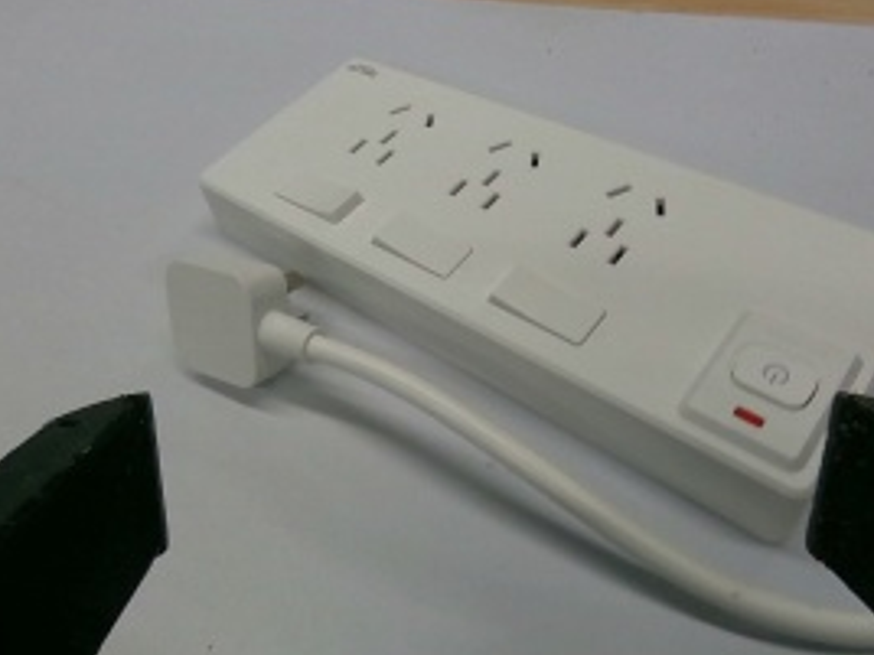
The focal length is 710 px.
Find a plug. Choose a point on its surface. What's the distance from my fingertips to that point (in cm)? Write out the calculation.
Where the fingertips would meet: at (475, 412), depth ≈ 11.2 cm
Plug: at (226, 294), depth ≈ 19.9 cm
Ahead = object depth − fingertip depth = 19.9 − 11.2 = 8.7 cm
Right of the fingertips ≈ -6.3 cm
Down from the fingertips ≈ -2.8 cm
Total distance = √(ahead² + right² + down²) = √(8.7² + (-6.3)² + (-2.8)²) = 11.1 cm
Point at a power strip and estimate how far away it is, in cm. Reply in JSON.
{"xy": [673, 307], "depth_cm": 18.6}
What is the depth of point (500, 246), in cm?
20.7
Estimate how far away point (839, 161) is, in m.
0.242
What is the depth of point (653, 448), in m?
0.176
